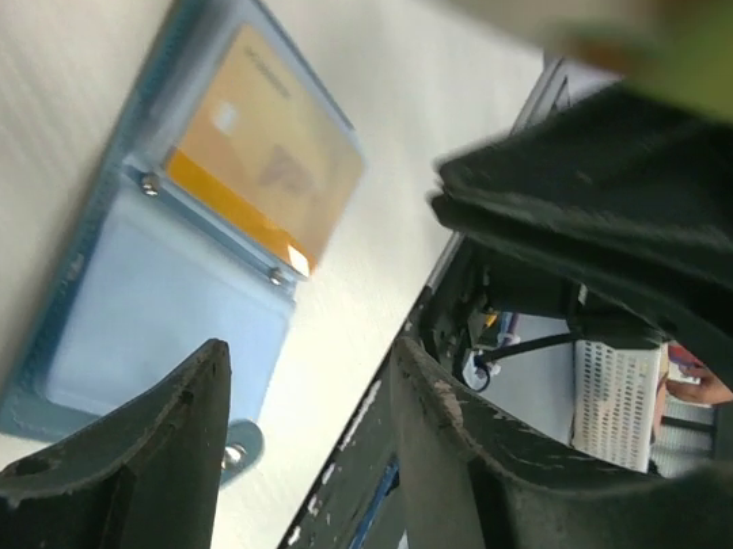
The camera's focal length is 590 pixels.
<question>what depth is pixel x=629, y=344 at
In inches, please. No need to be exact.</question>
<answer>14</answer>
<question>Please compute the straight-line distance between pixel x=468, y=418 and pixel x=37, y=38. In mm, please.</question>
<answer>135</answer>
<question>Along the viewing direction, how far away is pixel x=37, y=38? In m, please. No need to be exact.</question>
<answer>0.14</answer>
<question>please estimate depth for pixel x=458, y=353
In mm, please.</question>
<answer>409</answer>
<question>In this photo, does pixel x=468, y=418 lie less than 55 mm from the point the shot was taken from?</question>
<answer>No.</answer>
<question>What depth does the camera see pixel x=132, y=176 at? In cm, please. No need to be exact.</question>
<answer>17</answer>
